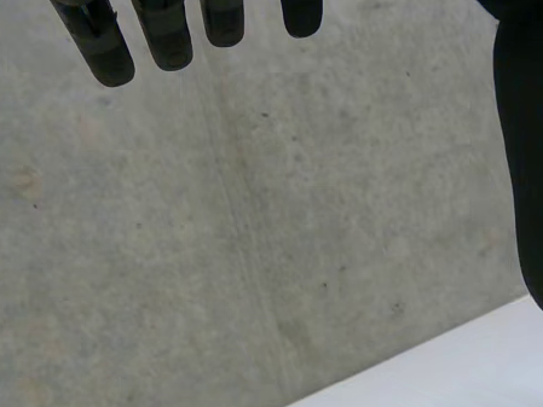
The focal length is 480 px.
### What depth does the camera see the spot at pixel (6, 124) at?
About 61.3 cm.

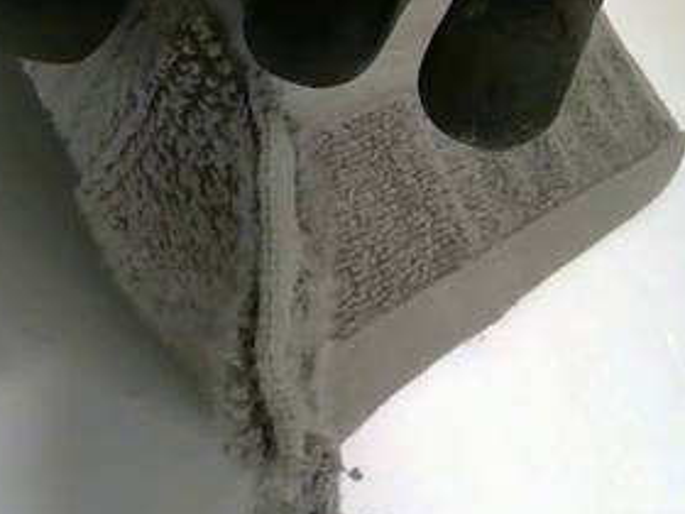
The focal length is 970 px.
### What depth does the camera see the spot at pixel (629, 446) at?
About 33.5 cm.

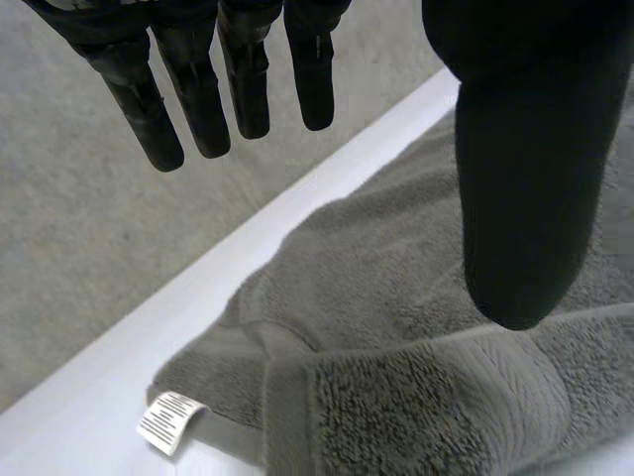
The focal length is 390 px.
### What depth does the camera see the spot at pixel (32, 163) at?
About 54.5 cm.

